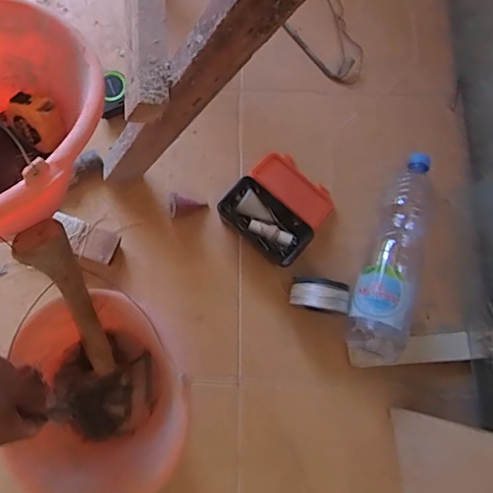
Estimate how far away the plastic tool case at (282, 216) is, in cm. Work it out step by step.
Edge pixels: (242, 176), (313, 239)
Physical size ≈ 15.7 cm
Size in the image = sqrt((313 - 242)^2 + (239 - 176)^2) = 95 px
Focal length ≈ 470 px
Distance from the camera = focal length * physical size / size in the image = 470 * 15.7 / 95 = 77.7 cm
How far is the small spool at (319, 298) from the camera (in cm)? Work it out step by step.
Edge pixels: (289, 289), (350, 298)
Physical size ≈ 9.5 cm
Size in the image = sqrt((350 - 289)^2 + (298 - 289)^2) = 62 px
Distance from the camera = focal length * physical size / size in the image = 470 * 9.5 / 62 = 72.0 cm
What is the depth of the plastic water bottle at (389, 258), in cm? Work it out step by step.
Edge pixels: (415, 152), (377, 358)
Physical size ≈ 32.9 cm
Size in the image = sqrt((415 - 377)^2 + (358 - 152)^2) = 209 px
Distance from the camera = focal length * physical size / size in the image = 470 * 32.9 / 209 = 74.0 cm
